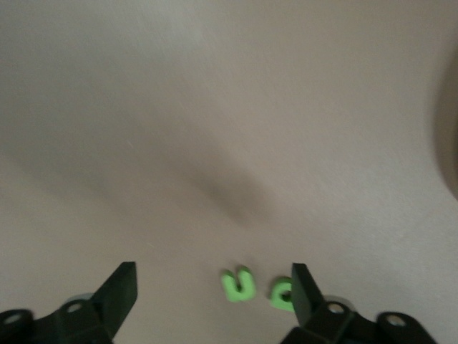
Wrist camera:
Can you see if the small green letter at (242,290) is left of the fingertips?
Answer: no
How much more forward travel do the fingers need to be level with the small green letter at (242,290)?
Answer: approx. 5.8 centimeters
